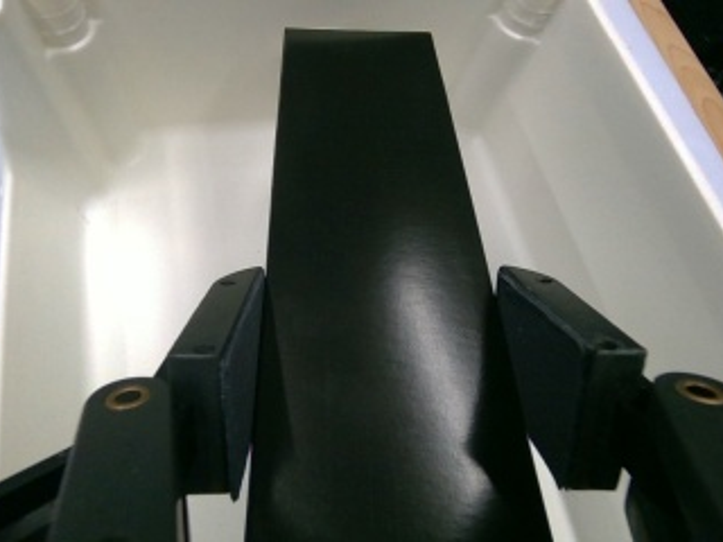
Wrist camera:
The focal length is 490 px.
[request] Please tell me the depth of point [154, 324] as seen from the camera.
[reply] 17.8 centimetres.
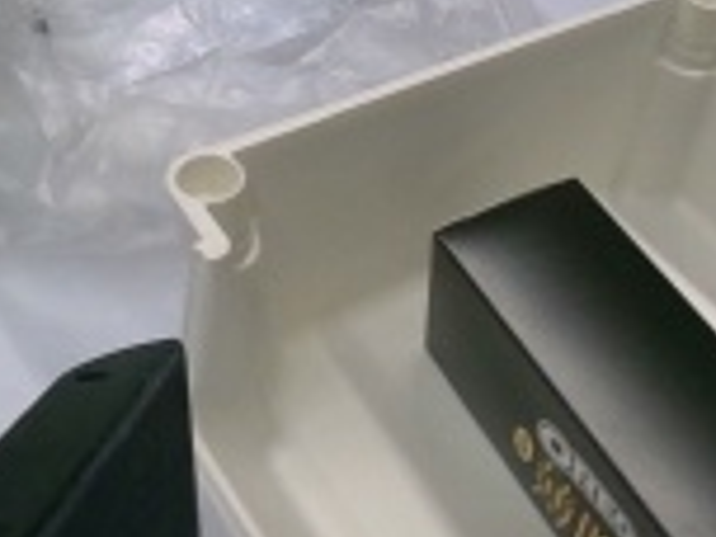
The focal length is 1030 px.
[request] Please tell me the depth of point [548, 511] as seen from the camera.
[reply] 27.3 centimetres.
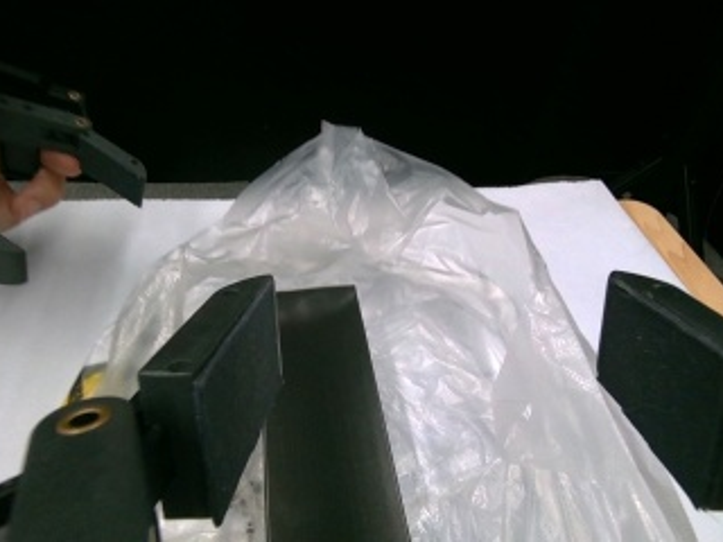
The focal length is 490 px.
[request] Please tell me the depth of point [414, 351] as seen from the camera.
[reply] 28.5 centimetres.
